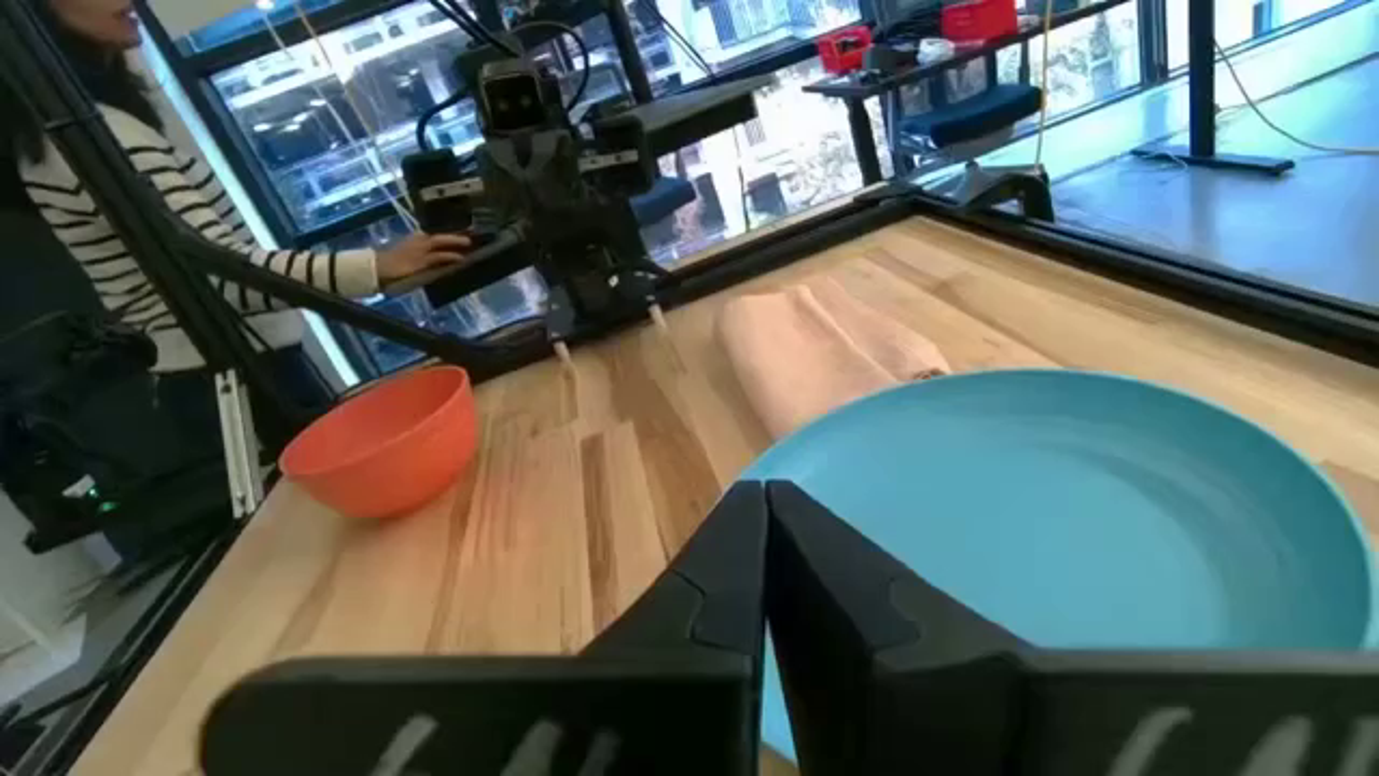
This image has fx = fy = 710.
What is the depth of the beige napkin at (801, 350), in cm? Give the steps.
Real size ≈ 13.3 cm
Endpoints: (737, 375), (888, 317)
Size in the image = √((888 - 737)² + (375 - 317)²) = 162 px
Distance = focal length · real size / size in the image = 710 · 13.3 / 162 = 58.3 cm
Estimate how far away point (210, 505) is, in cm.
72.0
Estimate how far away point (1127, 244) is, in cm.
52.8
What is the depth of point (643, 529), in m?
0.429
